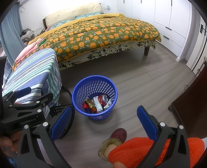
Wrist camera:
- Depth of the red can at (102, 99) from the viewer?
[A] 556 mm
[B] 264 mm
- A
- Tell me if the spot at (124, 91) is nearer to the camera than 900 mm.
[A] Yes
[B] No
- A
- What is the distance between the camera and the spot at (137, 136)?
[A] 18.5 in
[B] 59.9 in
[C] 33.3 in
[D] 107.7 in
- A
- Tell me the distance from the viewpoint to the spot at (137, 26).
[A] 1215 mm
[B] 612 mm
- B
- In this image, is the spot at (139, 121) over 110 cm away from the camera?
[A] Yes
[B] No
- B
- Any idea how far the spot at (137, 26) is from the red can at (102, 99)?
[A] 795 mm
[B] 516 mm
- A
